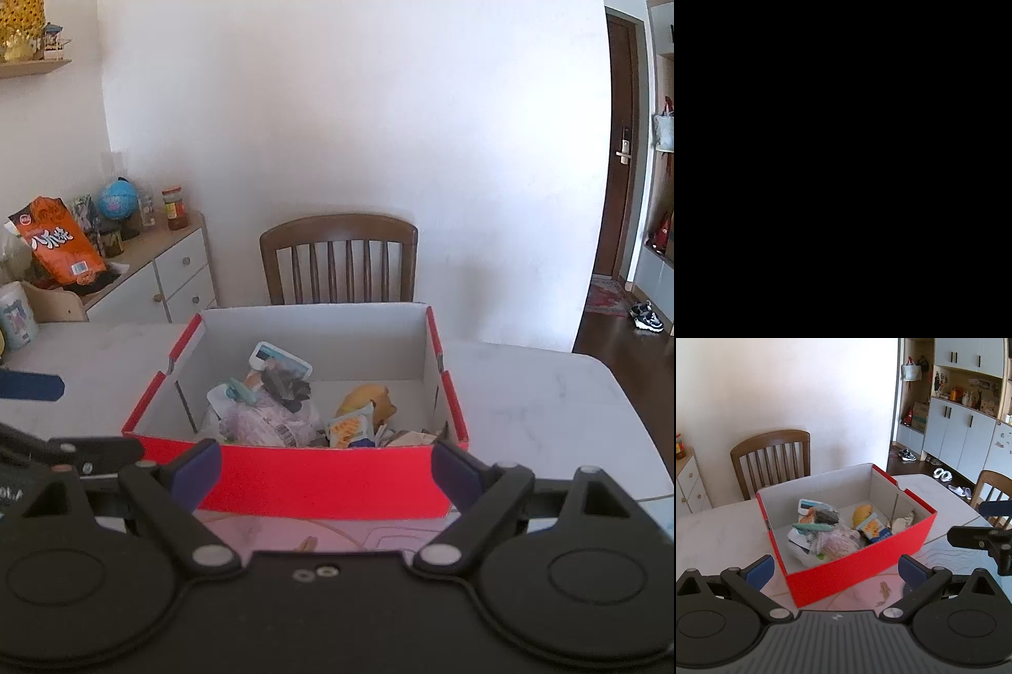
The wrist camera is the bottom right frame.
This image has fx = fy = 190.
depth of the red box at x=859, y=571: 29.3 cm
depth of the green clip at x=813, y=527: 33.6 cm
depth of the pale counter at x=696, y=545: 36.1 cm
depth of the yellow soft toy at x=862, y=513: 40.8 cm
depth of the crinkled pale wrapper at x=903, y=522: 38.1 cm
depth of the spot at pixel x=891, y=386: 107.7 cm
